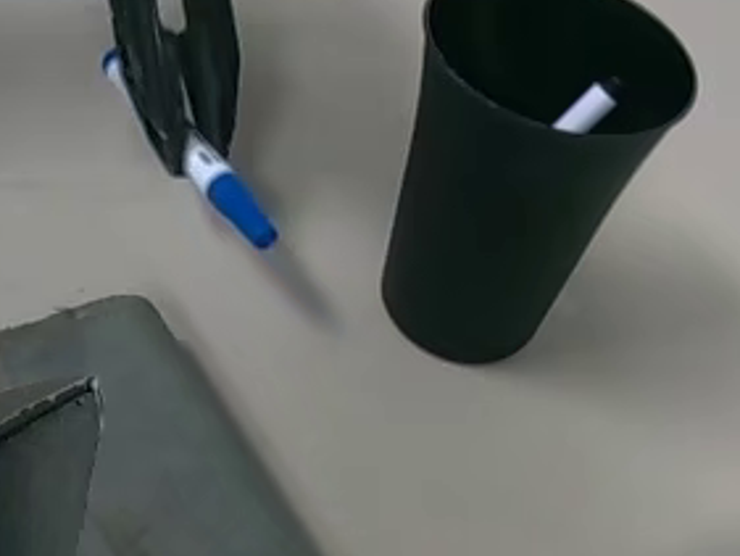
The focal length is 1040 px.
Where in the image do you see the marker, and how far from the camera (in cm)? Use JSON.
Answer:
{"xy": [588, 104], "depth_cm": 31.5}

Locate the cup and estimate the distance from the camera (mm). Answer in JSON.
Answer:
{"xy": [520, 169], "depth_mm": 298}

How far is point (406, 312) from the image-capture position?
1.168 ft

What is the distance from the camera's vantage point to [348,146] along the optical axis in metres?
0.421

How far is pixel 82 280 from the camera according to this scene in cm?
34.8

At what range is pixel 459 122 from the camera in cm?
29.5

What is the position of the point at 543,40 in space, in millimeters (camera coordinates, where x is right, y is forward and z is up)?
(55, 332, 75)

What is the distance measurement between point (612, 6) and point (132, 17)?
161mm

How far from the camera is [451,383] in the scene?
35.3 cm

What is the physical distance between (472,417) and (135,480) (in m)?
0.116

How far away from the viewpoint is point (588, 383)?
36.6cm

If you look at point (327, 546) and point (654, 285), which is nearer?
point (327, 546)

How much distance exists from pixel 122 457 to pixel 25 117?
167mm

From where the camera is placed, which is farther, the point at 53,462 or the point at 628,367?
the point at 628,367

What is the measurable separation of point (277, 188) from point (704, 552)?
0.648 feet

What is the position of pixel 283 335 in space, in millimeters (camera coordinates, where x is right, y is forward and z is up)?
(-30, 349, -20)

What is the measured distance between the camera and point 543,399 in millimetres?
357

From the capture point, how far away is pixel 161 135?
36.7 cm
